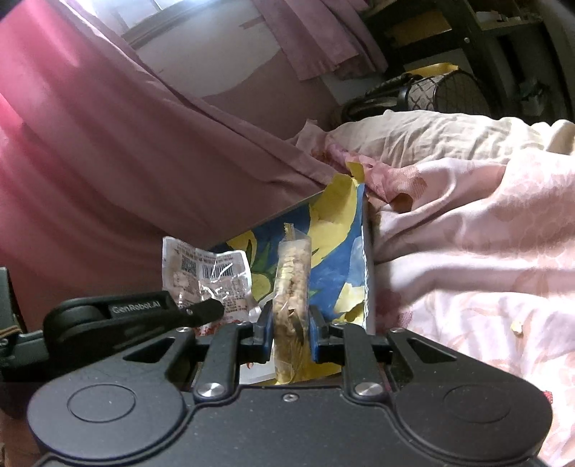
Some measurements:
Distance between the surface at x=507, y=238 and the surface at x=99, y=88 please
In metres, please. That's roughly 0.730 m.
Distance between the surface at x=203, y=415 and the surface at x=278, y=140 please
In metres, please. That's roughly 0.491 m.
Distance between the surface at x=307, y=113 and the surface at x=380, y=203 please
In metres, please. That's roughly 0.473 m.
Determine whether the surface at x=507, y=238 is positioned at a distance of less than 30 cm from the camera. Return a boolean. true
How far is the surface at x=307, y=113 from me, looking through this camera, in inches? About 25.0 in.
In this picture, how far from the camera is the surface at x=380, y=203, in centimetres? The depth is 27.7 cm.
